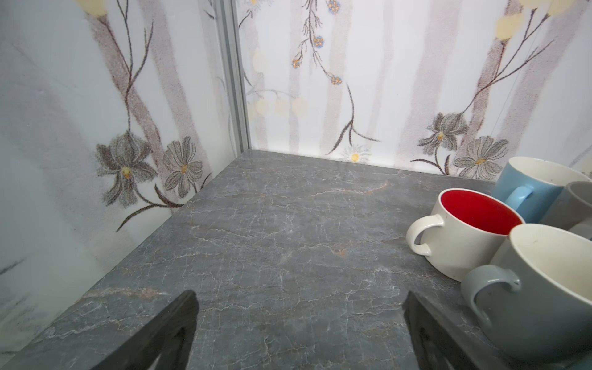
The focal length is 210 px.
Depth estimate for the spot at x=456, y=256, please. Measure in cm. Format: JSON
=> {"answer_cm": 24.1}
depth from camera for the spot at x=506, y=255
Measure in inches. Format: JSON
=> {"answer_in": 7.0}
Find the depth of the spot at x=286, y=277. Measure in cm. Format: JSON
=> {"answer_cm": 26.0}
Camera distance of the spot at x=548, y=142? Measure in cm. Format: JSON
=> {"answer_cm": 44.4}
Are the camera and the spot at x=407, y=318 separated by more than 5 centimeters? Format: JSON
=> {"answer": true}
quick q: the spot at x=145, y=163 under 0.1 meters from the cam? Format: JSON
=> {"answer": false}
